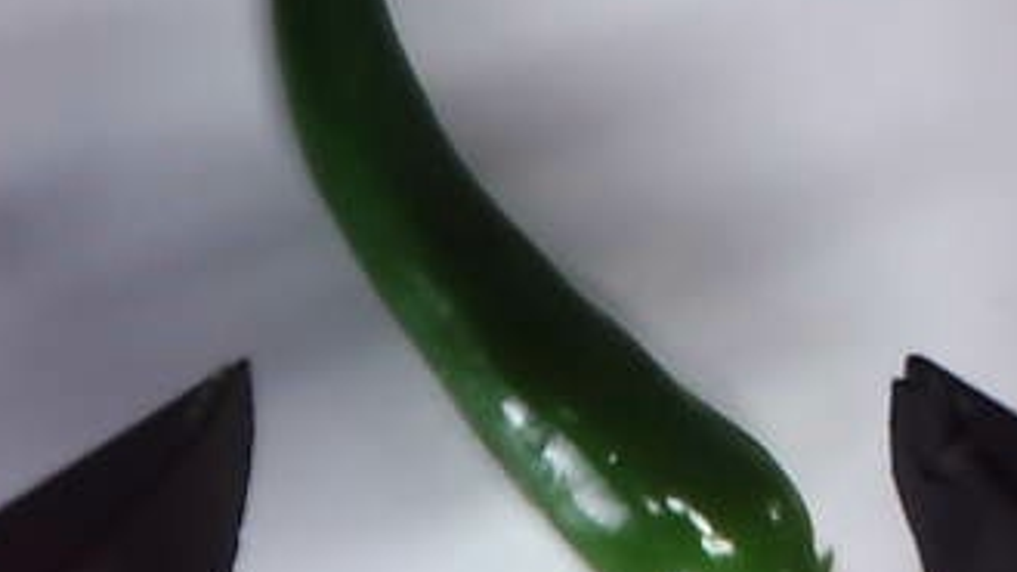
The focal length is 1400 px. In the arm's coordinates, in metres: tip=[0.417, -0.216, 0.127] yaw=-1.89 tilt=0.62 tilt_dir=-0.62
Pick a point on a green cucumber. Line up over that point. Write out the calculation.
Green cucumber: pixel (496, 264)
Where the gripper would land: (460, 431)
Offset right in the image ≈ 0.004 m
Offset up in the image ≈ 0.025 m
Image right, in the arm's axes = (cos(yaw), sin(yaw)) = (cos(-1.89), sin(-1.89)) = (-0.314, -0.949)
Image up, in the arm's axes = (-sin(yaw), cos(yaw)) = (0.949, -0.314)
Move = offset right * image right + offset up * image up = 0.004 * (-0.314, -0.949) + 0.025 * (0.949, -0.314) = (0.022, -0.012) m
Goal = tip + move = (0.417, -0.216) + (0.022, -0.012) = (0.439, -0.228) m
Distance to move = sqrt(0.022^2 + (-0.012)^2) = 0.025 m
Already lined up (within 0.02 m)? 0.025 >= 0.02, so no
